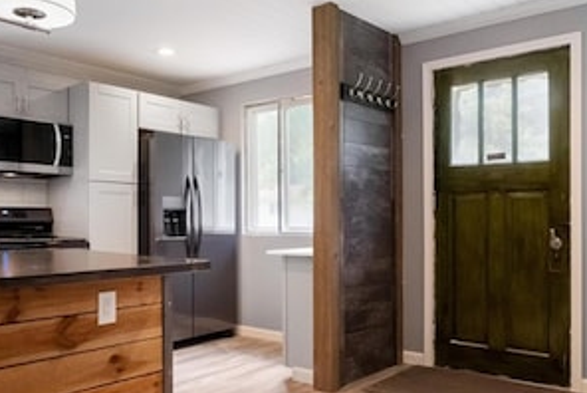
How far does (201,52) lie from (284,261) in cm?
200

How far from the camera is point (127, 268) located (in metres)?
2.12

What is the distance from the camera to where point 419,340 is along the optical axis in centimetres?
432

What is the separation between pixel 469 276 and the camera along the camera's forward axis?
162 inches

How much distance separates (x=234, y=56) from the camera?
16.3 ft

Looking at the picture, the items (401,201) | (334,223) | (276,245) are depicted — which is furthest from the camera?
(276,245)

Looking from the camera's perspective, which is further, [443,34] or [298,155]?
[298,155]

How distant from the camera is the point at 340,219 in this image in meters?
3.70

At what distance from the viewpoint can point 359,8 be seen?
3904mm

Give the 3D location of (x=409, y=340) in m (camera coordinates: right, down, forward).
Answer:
(0.88, 1.12, 4.36)

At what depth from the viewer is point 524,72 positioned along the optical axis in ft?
13.0

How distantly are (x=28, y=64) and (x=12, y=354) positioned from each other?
342 cm

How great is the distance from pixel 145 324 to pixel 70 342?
1.20ft

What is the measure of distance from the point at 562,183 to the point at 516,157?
34 cm

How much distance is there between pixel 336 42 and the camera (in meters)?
3.77

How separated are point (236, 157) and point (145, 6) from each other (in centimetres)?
202

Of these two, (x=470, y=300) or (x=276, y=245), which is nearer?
(x=470, y=300)

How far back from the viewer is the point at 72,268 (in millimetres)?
2009

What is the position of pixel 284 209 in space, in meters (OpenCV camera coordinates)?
(-0.10, 0.13, 5.23)

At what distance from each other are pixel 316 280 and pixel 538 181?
5.34 feet

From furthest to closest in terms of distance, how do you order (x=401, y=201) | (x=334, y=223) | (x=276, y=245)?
(x=276, y=245), (x=401, y=201), (x=334, y=223)

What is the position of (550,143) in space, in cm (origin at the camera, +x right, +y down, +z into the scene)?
(168, -34, 384)

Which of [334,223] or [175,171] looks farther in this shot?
[175,171]
